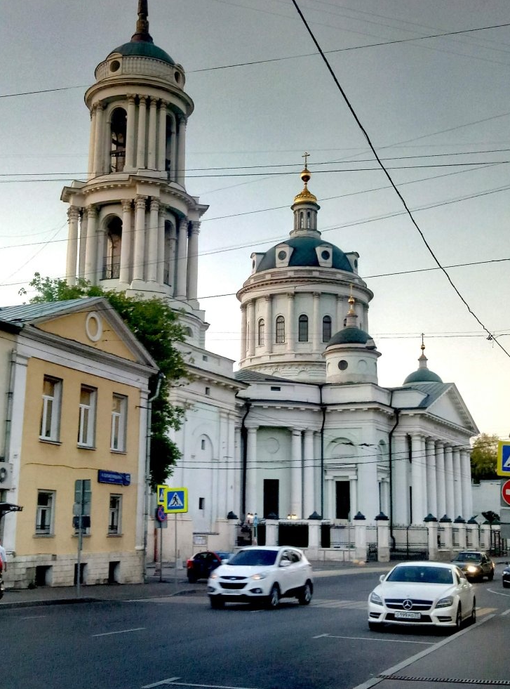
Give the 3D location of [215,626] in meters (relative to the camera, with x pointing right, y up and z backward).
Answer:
(-0.68, -4.88, -16.00)

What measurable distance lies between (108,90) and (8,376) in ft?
105

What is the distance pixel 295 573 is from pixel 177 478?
27708 mm

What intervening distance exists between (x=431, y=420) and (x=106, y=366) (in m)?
45.1

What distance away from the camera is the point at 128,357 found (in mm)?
29848

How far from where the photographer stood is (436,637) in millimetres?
14979

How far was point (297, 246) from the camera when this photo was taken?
78.0 m

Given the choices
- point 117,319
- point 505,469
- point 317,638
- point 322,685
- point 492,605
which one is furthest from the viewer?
point 117,319

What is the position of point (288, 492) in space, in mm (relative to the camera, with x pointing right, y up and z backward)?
(2295, -10082, -62771)

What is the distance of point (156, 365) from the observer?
3159cm

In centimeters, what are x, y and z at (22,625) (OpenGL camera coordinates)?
(-388, -469, -1547)

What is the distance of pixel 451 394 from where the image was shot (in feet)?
247

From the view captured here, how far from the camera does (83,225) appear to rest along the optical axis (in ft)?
174

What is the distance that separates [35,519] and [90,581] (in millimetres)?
3291

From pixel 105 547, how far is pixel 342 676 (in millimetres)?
18430

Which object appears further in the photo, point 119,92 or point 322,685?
point 119,92

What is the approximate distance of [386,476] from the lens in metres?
66.2

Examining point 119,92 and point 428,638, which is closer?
point 428,638

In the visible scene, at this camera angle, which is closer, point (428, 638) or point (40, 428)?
point (428, 638)

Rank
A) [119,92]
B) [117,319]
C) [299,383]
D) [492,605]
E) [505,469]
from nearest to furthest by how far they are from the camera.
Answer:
1. [505,469]
2. [492,605]
3. [117,319]
4. [119,92]
5. [299,383]

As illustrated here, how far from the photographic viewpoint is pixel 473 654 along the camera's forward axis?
41.0ft

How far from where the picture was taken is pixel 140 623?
1626cm

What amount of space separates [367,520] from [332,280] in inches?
886
